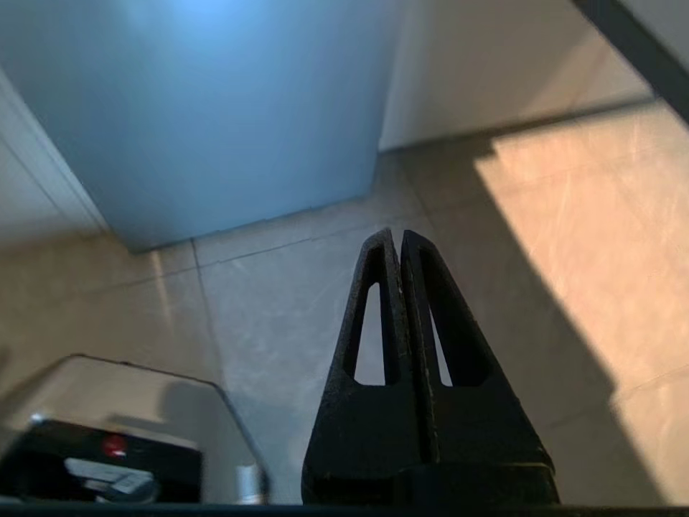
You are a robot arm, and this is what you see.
Estimate the camera's range to the surface at (265, 393).
98.3 cm
Estimate the distance from the camera to the surface at (171, 297).
107.1 cm
how far away is the surface at (683, 320) from the surface at (265, 393)
100.9 cm
Please give distance of the surface at (526, 225) from the surface at (171, 297).
89.2 cm
So how far away from us is the surface at (575, 171) in this picture?
131.5 cm
How far is the surface at (163, 350) to the surface at (575, 171)?
116.8 cm
How far is the surface at (683, 320) from me, looking through this camera?
111.9 cm
Say the depth of the surface at (526, 225).
121.8 cm
